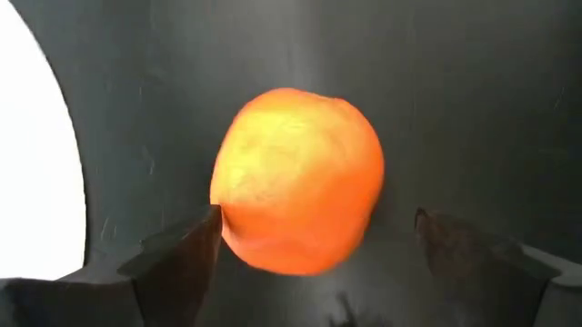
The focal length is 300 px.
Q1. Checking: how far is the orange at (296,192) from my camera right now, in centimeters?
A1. Approx. 9.4 centimeters.

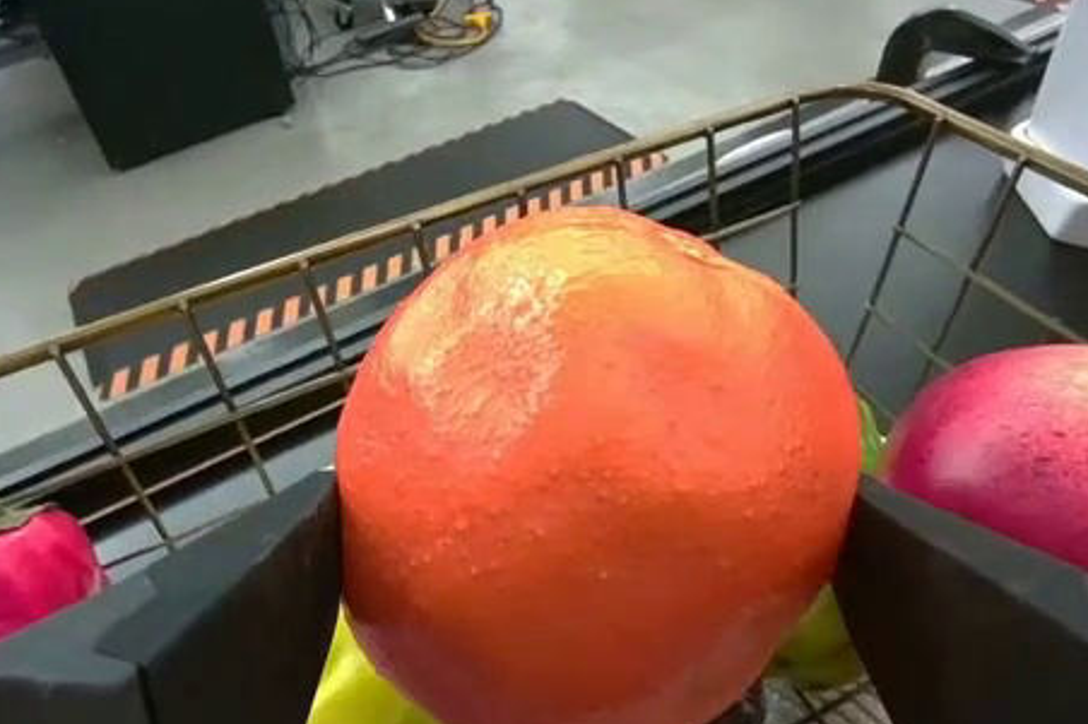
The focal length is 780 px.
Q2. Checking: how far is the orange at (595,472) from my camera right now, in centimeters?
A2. Approx. 8.1 centimeters.

